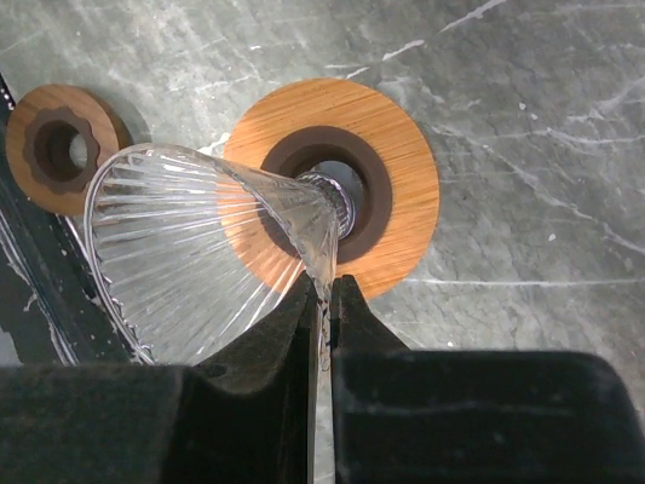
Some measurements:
(1) What's the z-distance of the point at column 312, row 28 from the camera (centimeters)?
Solution: 33.1 cm
(2) Can you tell how far the point at column 582, row 192 is from the camera (centimeters)?
Solution: 31.3 cm
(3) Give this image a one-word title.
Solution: Gripping
(4) Tell me whether the point at column 424, row 339 is closer to the camera than the point at column 563, row 131.
Solution: No
(5) Tell me the distance from the viewpoint to the dripper seen at column 195, row 238. Report lengths in centimeters.
Solution: 19.4 cm
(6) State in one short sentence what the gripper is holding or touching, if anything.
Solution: The gripper is holding the rim of a clear, ribbed, cone-shaped piece.
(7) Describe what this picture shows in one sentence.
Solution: A dark two-fingered gripper holds a clear ribbed cone over a round wooden piece with a brown ring in its middle, with a smaller wooden ring nearby on a grey marbled surface.
